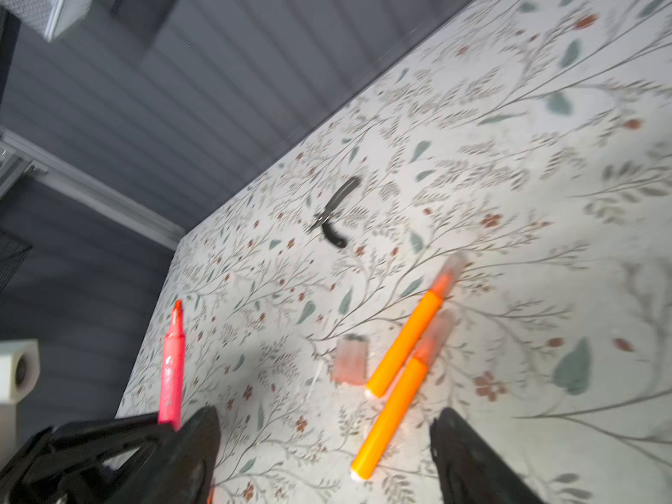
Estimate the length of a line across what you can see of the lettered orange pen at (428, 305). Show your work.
Physical span ≈ 13.7 cm
Opposite edges: (370, 396), (462, 254)
Span in pixels = √((462 − 370)² + (396 − 254)²) = 169 px
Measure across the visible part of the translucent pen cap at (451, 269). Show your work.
Physical span ≈ 4.2 cm
Opposite edges: (437, 295), (461, 253)
Span in pixels = √((461 − 437)² + (295 − 253)²) = 48 px
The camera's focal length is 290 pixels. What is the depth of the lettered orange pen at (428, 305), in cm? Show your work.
Depth = focal length × physical span / span in pixels = 290 × 13.7 / 169 = 23.5 cm
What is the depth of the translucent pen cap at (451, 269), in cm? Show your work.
Depth = focal length × physical span / span in pixels = 290 × 4.2 / 48 = 25.4 cm
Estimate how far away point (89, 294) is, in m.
0.699
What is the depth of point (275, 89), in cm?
55.4
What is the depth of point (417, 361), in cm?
23.1
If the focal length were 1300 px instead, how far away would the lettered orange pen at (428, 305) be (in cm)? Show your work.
Depth = focal length × physical span / span in pixels = 1300 × 13.7 / 169 = 105.4 cm
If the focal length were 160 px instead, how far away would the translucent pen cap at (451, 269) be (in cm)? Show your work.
Depth = focal length × physical span / span in pixels = 160 × 4.2 / 48 = 14.0 cm
